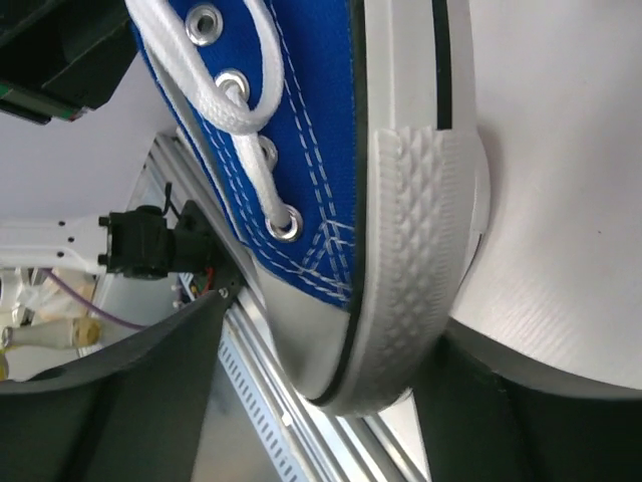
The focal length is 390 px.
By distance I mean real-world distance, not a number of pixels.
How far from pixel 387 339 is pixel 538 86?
0.953 ft

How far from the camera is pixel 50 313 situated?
926 mm

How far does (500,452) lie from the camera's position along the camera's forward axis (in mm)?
60

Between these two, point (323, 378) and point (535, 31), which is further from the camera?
point (535, 31)

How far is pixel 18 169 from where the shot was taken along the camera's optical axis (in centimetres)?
65.4

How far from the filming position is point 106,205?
78.2cm

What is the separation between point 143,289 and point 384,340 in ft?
2.448

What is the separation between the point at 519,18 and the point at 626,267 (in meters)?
0.205

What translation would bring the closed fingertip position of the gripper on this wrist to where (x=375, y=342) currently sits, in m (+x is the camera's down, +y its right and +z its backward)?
(0.002, 0.016, 0.063)

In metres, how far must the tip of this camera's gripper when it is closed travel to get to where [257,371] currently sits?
0.378

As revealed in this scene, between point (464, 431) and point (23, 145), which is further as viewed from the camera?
point (23, 145)

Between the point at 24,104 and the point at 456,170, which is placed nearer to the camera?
the point at 456,170

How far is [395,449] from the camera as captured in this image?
1.164ft

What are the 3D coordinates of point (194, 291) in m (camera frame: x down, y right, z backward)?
(0.074, -0.197, -0.610)

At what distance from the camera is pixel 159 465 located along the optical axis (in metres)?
0.072

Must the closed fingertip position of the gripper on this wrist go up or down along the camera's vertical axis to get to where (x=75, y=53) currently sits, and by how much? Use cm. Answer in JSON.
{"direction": "up", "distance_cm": 8.3}

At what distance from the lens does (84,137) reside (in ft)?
2.233

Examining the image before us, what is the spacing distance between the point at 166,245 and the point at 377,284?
492mm

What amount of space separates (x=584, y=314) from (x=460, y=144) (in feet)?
0.830

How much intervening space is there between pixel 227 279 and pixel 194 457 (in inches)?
18.21

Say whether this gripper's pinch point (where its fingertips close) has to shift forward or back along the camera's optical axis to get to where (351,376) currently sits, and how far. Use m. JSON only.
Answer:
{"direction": "back", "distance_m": 0.055}

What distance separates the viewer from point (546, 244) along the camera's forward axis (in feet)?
0.927

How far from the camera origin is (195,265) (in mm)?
560

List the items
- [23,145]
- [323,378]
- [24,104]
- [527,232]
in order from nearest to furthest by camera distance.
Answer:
[323,378], [24,104], [527,232], [23,145]

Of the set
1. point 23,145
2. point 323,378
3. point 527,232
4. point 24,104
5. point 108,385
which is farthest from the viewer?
point 23,145

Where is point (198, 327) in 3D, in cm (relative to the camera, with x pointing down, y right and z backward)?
(2.2, -3.2, -10.2)

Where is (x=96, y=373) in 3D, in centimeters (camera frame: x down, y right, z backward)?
(2.4, -4.1, -7.2)
